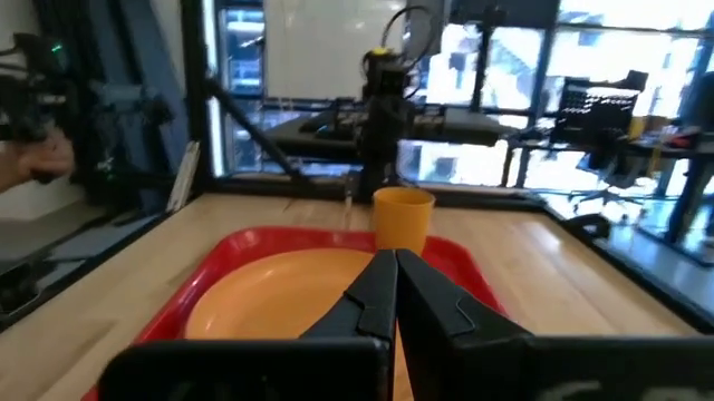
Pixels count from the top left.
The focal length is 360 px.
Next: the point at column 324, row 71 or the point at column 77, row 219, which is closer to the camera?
The point at column 77, row 219
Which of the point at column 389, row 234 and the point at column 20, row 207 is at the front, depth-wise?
The point at column 389, row 234
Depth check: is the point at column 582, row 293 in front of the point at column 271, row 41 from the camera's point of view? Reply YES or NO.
YES
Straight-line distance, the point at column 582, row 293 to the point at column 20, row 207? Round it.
Approximately 3.1 m
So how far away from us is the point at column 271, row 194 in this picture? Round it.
Approximately 0.8 m
